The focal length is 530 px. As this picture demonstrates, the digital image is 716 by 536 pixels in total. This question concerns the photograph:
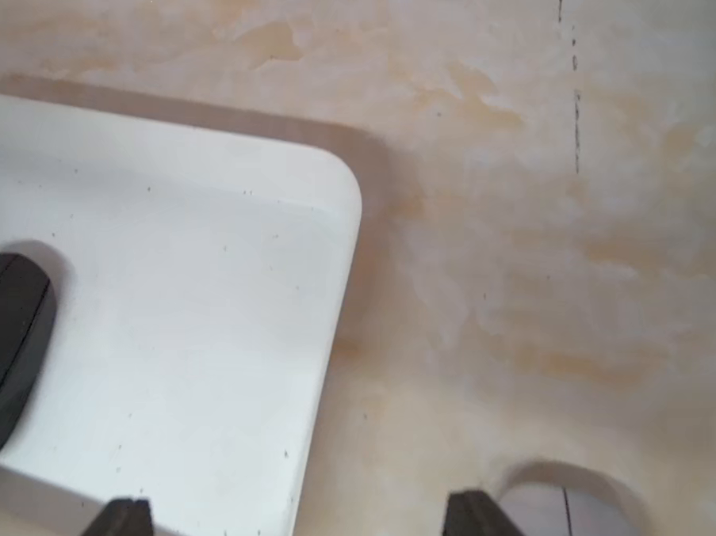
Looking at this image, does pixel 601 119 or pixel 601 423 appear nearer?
pixel 601 423

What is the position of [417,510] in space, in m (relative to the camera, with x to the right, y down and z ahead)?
(0.023, 0.093, 0.232)

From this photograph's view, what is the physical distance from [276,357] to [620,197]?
6.93 inches

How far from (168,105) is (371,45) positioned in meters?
0.12

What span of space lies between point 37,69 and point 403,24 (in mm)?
225

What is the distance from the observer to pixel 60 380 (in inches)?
9.73

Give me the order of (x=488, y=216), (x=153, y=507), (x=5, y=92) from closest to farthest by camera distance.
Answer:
(x=153, y=507), (x=488, y=216), (x=5, y=92)

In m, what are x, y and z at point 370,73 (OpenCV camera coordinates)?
(0.005, -0.101, 0.293)

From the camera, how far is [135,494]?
0.23 meters

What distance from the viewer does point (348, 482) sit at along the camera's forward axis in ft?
0.77

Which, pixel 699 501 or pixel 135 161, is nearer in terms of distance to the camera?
pixel 699 501

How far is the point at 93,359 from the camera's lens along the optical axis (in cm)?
25.0

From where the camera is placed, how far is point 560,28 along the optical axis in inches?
11.68

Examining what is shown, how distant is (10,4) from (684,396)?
0.43 meters

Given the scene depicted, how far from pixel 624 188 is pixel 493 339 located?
94 mm

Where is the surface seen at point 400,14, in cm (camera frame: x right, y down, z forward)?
(2.3, -13.6, 30.4)

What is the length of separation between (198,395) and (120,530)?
0.17 m

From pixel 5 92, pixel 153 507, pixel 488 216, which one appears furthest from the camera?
pixel 5 92

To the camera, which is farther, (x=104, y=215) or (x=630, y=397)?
(x=104, y=215)

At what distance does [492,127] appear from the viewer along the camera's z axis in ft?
0.92

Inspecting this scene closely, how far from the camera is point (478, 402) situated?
0.798ft

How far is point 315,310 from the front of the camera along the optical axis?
0.25 metres

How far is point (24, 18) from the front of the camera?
1.035 feet
